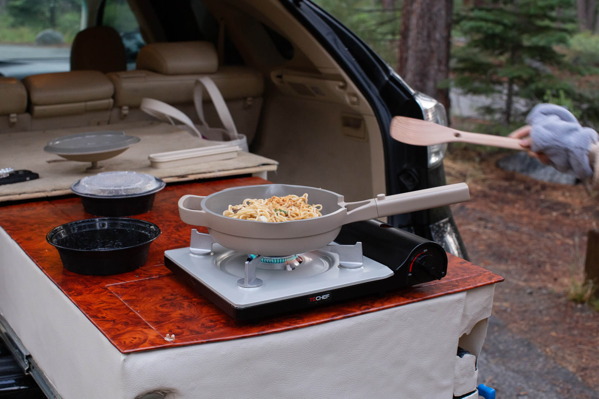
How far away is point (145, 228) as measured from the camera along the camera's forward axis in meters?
1.43

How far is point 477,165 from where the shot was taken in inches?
246

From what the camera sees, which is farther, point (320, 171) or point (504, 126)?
point (504, 126)

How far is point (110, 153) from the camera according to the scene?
200 cm

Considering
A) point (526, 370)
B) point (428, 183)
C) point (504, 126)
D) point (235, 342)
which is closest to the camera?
point (235, 342)

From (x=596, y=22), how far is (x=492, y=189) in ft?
46.8

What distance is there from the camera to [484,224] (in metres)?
4.79

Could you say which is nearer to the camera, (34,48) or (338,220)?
(338,220)

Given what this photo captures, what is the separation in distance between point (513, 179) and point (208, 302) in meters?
5.25

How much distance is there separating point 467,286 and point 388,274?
0.74ft

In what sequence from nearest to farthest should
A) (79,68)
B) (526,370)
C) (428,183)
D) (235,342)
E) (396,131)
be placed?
(235,342)
(396,131)
(428,183)
(526,370)
(79,68)

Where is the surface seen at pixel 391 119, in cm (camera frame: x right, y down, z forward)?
(36, -32, 226)

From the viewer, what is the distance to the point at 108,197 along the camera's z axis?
5.47 feet

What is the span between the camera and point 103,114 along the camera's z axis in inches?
114

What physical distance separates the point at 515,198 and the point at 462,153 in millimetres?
1400

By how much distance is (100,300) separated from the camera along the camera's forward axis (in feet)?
3.91

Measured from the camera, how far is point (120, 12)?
136 inches

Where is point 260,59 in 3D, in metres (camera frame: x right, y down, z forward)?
(-0.22, -0.77, 3.16)

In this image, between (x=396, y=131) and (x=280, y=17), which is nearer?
(x=396, y=131)

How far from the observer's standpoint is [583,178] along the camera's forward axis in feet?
4.43

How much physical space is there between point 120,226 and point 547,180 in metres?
5.21

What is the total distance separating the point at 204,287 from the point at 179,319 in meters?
0.08

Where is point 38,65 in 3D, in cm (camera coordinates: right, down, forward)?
(-137, -70, 302)
